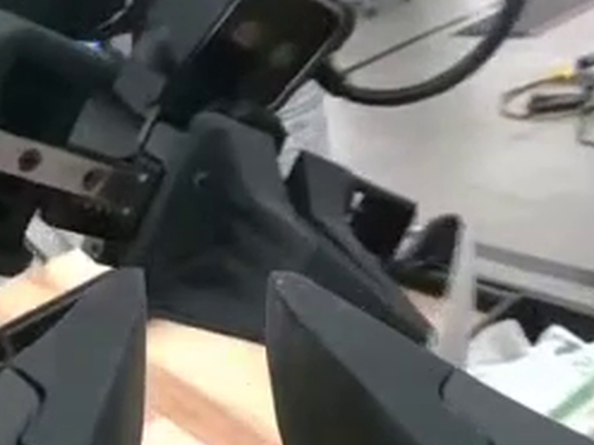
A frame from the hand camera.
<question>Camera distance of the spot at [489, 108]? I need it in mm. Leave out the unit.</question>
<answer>3381</answer>
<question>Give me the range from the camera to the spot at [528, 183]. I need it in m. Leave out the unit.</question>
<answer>2.727</answer>
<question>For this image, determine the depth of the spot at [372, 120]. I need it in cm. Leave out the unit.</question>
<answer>348.5</answer>
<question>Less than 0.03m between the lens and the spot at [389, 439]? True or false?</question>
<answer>False.</answer>
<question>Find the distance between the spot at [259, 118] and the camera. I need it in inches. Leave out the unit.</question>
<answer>9.4</answer>
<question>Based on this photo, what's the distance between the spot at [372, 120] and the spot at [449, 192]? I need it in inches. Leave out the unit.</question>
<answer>32.7</answer>
